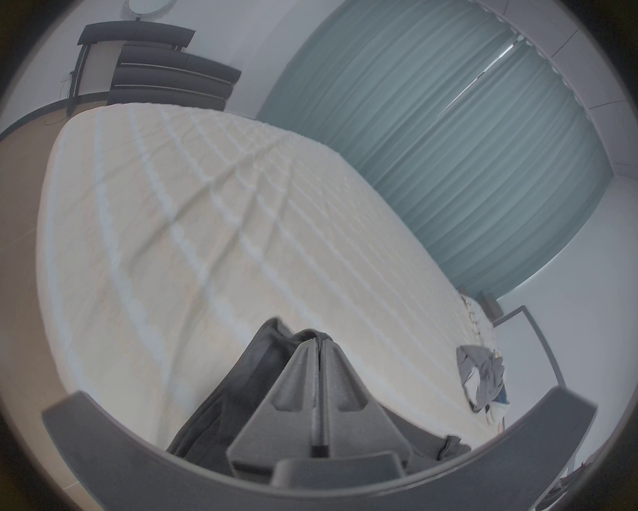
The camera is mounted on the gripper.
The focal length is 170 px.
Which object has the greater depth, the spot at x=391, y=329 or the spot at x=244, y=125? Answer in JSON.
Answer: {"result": "spot at x=244, y=125"}
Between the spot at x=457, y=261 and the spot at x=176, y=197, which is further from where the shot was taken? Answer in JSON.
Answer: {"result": "spot at x=457, y=261"}
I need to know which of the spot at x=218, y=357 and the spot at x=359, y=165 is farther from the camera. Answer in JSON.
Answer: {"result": "spot at x=359, y=165"}
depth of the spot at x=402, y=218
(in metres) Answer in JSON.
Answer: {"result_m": 1.423}
